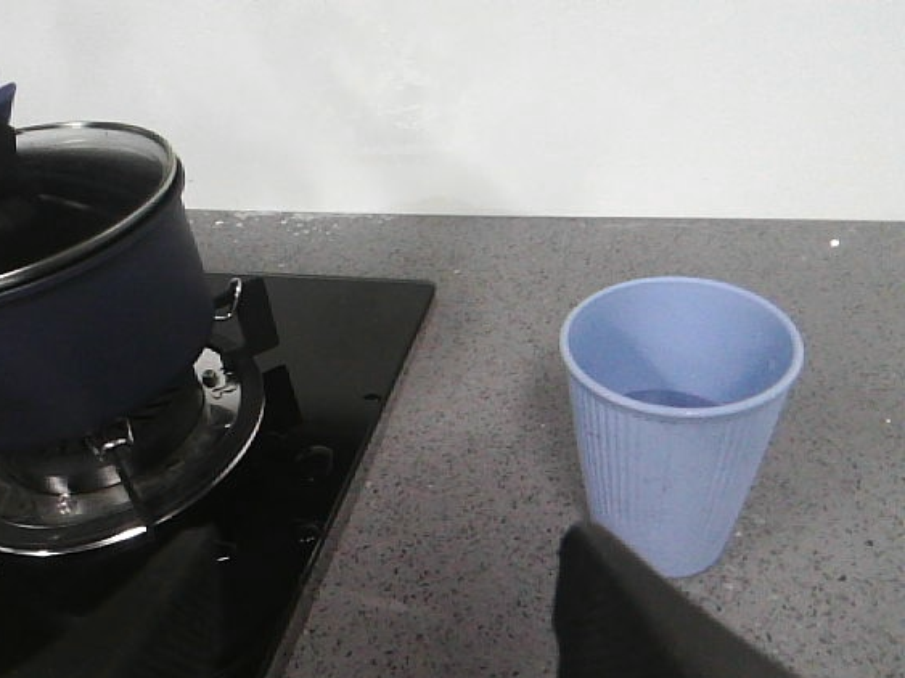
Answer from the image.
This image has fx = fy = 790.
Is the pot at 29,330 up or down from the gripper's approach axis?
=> In the gripper's frame, pointing straight at the pot at 29,330 requires the gripper to move down.
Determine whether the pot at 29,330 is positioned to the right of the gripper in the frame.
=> no
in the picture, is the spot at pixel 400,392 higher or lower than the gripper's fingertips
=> In the picture, the spot at pixel 400,392 appears higher than the gripper's fingertips.
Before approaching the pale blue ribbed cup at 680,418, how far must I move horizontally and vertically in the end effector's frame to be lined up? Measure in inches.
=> The gripper should go 3.7 in right and 1.5 in down.
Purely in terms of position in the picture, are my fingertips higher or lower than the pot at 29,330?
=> In the picture, the fingertips appear lower than the pot at 29,330.
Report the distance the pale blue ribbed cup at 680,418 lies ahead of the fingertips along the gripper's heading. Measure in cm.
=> Looks like 14.2 cm.
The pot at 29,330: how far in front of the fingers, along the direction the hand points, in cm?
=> About 19.8 cm.
